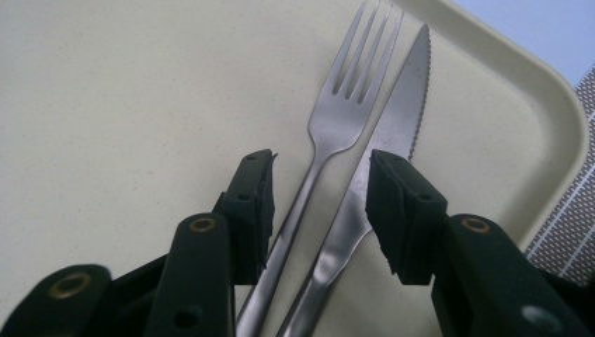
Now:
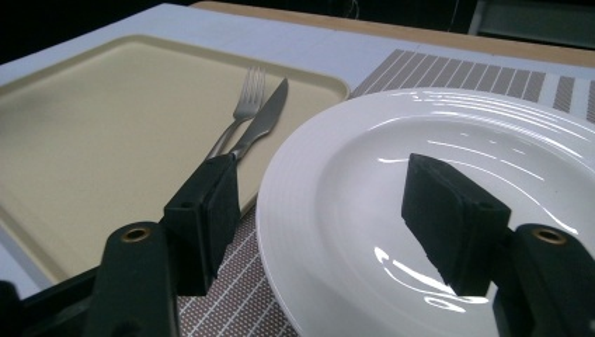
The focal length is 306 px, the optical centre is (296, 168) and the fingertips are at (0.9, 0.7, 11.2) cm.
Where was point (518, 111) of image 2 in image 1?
out of view
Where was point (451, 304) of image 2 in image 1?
out of view
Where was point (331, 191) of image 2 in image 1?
out of view
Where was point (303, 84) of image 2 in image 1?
[462, 57]
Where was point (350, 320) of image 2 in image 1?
out of view
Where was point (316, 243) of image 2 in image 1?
out of view
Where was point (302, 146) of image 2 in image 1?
out of view
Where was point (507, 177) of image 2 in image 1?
out of view
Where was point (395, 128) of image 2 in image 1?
out of view
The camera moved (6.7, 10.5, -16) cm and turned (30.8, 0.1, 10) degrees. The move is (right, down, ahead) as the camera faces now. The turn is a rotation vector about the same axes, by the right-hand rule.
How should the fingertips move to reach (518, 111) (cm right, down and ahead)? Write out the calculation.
In image 1: out of view, so can't triangulate
Depth: about 20.2 cm
Right of the camera = (x - centre x) * depth / focal length = (518 - 296) * 20.2 / 306 = 14.7 cm
Down from the camera = (y - centre y) * depth / focal length = (111 - 168) * 20.2 / 306 = -3.8 cm
From the fingertips = (right, down, depth) - fingertips = (14.7, -3.8, 20.2) - (0.9, 0.7, 11.2) = (13.8, -4.5, 9.0) cm
Between the fingers? no
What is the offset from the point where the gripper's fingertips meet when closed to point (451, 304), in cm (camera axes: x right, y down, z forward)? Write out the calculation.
In image 1: out of view, so can't triangulate
Depth: about 14.6 cm
Right of the camera = (x - centre x) * depth / focal length = (451 - 296) * 14.6 / 306 = 7.4 cm
Down from the camera = (y - centre y) * depth / focal length = (304 - 168) * 14.6 / 306 = 6.5 cm
From the fingertips = (right, down, depth) - fingertips = (7.4, 6.5, 14.6) - (0.9, 0.7, 11.2) = (6.5, 5.8, 3.4) cm
Between the fingers? no
